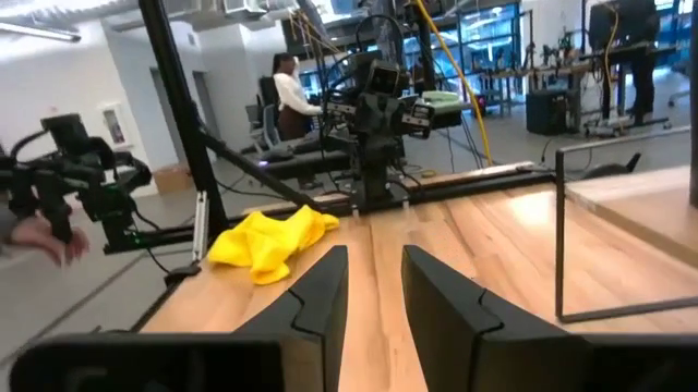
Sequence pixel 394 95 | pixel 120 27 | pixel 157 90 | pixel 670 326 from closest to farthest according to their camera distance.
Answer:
1. pixel 670 326
2. pixel 394 95
3. pixel 120 27
4. pixel 157 90

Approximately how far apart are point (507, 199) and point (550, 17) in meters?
5.407

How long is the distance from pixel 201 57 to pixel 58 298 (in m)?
3.918

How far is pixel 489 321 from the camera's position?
6.3cm

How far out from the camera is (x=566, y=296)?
0.401m

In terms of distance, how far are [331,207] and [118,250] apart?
515 mm

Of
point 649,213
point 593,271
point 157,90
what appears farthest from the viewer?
point 157,90

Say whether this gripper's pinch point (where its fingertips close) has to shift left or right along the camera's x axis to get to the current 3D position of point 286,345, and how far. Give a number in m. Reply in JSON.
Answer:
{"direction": "left", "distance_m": 0.017}

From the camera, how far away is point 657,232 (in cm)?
21.6

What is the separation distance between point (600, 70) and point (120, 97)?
613.3 centimetres

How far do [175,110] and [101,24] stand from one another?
522.6 cm

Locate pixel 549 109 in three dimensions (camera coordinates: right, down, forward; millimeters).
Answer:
(2671, -1178, 4613)

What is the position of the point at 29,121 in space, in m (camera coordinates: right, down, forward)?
(-4.132, -1.013, 4.568)

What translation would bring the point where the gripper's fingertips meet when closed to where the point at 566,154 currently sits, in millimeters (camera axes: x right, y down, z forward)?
(185, -58, 201)

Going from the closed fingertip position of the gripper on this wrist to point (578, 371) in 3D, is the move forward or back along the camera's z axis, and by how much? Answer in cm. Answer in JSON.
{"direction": "back", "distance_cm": 7.0}

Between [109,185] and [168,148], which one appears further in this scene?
[168,148]

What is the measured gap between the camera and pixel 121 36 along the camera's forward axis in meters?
4.846

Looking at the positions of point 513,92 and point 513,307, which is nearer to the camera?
point 513,307

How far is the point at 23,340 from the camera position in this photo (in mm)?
2199

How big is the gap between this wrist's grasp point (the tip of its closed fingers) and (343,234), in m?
0.580

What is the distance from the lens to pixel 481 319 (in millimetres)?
64

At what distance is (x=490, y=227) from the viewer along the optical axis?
60.3cm

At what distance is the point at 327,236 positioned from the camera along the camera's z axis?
2.259 ft

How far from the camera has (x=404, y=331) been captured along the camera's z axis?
0.393m

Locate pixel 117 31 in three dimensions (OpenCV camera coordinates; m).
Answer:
(-3.131, -2.297, 4.778)

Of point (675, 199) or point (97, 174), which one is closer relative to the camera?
point (675, 199)

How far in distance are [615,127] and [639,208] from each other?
499.7 cm
